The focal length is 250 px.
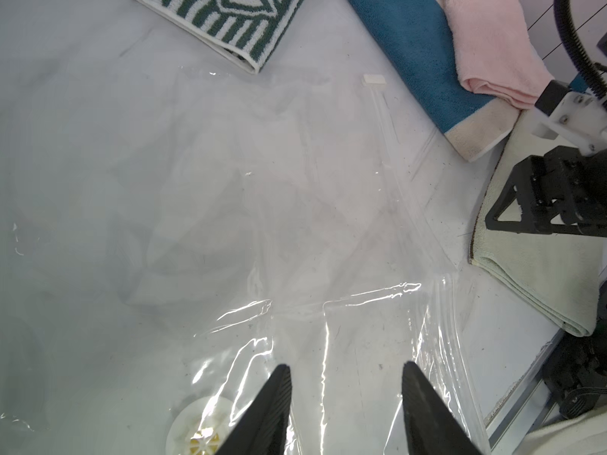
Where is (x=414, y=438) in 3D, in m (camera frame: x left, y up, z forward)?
(-0.033, -0.059, 0.072)

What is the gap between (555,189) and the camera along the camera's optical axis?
19.2 cm

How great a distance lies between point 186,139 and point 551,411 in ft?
1.62

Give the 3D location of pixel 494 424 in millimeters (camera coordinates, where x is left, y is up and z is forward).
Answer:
(-208, -201, 252)

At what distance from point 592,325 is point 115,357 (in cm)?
51.7

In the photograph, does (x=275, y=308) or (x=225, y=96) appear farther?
(x=225, y=96)

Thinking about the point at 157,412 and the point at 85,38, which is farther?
the point at 85,38

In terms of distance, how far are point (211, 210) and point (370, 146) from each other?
0.18 m

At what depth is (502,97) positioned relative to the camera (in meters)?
0.31

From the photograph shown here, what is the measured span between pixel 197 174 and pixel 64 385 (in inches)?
6.87

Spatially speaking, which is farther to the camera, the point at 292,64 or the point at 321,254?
the point at 292,64

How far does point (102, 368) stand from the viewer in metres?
0.21

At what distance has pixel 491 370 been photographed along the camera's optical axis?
0.26m

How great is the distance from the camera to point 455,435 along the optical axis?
0.06 metres

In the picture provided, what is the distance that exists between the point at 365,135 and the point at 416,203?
9.7cm

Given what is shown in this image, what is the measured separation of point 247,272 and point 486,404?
11.32 inches

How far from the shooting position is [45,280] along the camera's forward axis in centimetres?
21.9

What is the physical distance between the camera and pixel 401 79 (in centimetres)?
32.5

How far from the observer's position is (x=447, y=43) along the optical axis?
0.32 m

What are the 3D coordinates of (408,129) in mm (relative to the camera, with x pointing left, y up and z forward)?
(-134, 117, 309)

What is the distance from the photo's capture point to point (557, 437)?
9.94 inches
